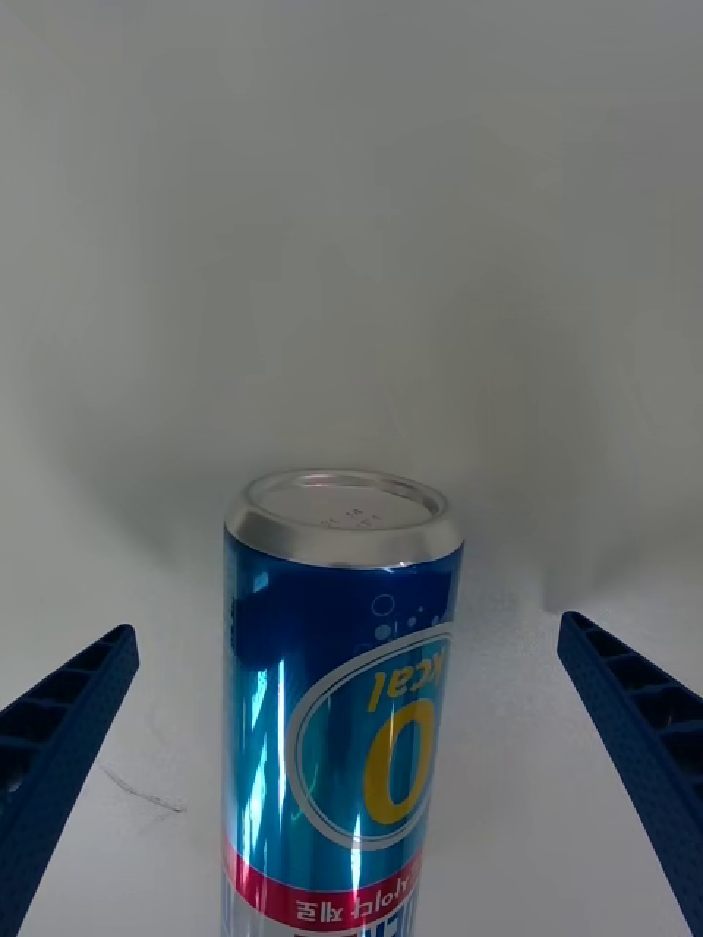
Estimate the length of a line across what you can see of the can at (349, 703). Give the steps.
True size ≈ 4.8 cm
Edges: (224, 702), (441, 704)
Size in the image = √((441 - 224)² + (704 - 702)²) = 217 px
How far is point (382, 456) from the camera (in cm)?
15.0
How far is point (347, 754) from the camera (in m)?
0.114
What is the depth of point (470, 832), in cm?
17.2
